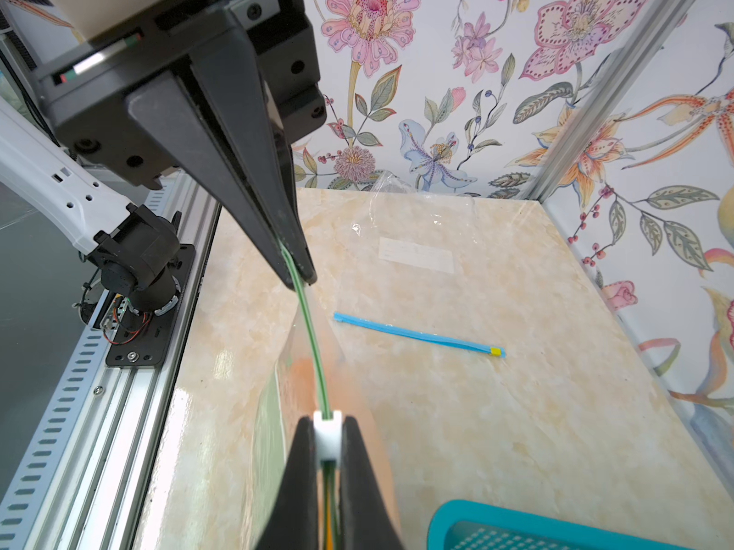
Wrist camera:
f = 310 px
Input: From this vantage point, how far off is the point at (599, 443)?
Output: 44.4 centimetres.
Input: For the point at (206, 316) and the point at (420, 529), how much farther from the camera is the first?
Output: 9.0 centimetres.
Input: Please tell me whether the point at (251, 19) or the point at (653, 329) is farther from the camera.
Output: The point at (653, 329).
